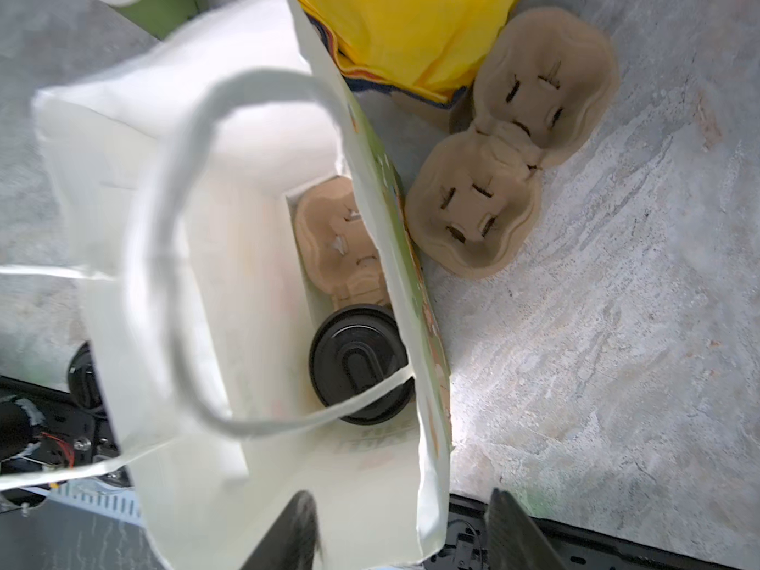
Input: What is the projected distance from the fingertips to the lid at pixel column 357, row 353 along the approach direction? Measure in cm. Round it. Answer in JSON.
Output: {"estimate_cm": 18}
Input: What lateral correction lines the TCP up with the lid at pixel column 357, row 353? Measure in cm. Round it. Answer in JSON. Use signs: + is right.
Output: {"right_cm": -3}
